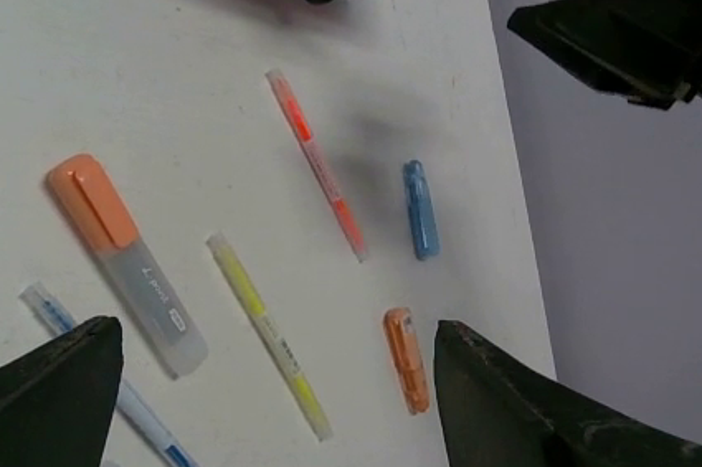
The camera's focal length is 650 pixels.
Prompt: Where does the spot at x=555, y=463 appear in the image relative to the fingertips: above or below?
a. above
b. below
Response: b.

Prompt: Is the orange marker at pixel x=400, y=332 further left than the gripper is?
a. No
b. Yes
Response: a.

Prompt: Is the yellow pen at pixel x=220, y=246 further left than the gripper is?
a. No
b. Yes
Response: b.

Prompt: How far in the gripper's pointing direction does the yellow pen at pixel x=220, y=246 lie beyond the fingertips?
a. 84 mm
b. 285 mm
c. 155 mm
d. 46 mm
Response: c.

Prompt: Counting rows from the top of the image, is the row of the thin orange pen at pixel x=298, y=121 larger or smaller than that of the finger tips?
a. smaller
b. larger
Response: a.

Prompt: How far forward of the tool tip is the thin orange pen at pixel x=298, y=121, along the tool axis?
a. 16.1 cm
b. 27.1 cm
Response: b.

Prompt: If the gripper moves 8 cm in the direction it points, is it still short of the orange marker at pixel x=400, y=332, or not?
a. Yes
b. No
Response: a.

